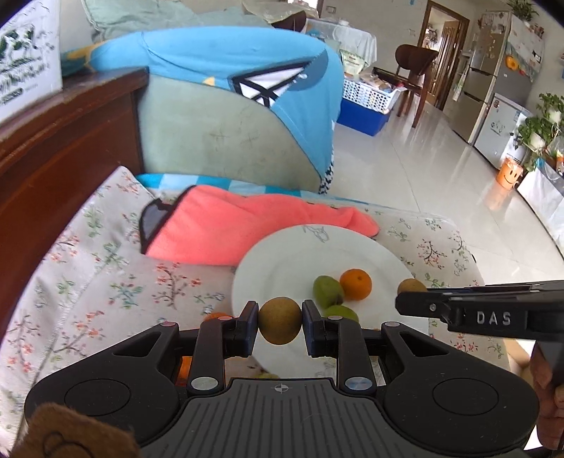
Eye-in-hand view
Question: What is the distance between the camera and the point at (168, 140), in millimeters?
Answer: About 386 mm

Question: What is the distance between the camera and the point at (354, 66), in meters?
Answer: About 1.351 m

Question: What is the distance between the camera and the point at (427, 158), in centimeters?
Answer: About 161.2 cm

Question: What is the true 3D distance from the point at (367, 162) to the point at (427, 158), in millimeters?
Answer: About 677 mm

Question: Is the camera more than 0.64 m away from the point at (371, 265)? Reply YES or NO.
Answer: NO

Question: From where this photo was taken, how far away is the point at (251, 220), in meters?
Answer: About 0.301 m

